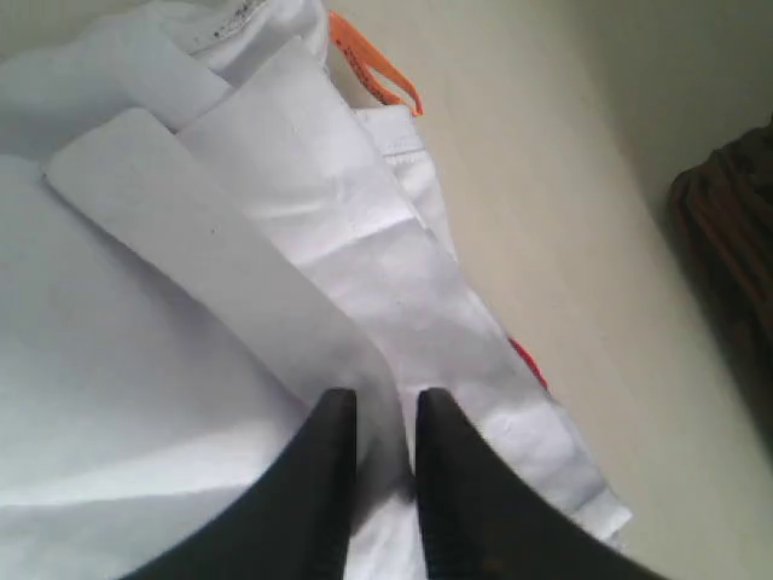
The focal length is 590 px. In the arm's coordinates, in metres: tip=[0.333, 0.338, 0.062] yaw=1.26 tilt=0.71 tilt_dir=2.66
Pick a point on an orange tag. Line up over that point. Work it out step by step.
Orange tag: pixel (364, 57)
Where the gripper would land: (338, 445)
Gap right in the picture ≈ 0.005 m
Gap up in the picture ≈ 0.159 m
Picture right, in the arm's axes = (cos(yaw), sin(yaw)) = (cos(1.26), sin(1.26)) = (0.306, 0.952)
Picture up, in the arm's axes = (-sin(yaw), cos(yaw)) = (-0.952, 0.306)
Move = gap right × picture right + gap up × picture up = 0.005 × (0.306, 0.952) + 0.159 × (-0.952, 0.306) = (-0.150, 0.053) m
Target = tip + move = (0.333, 0.338) + (-0.150, 0.053) = (0.183, 0.391) m
Distance to move = √((-0.150)² + 0.053²) = 0.159 m
Lined up before moving (within 0.02 m)? 0.159 ≥ 0.02, so no
